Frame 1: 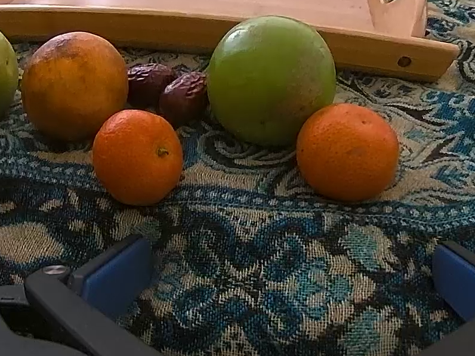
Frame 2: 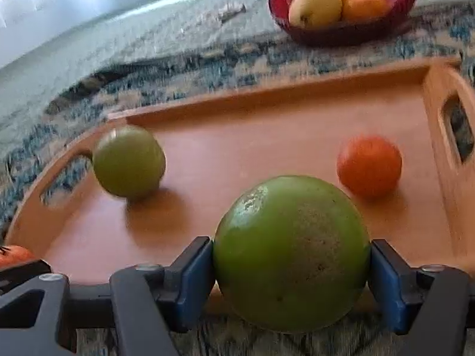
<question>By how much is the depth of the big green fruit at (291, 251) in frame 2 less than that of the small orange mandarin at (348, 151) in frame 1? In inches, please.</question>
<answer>1.7</answer>
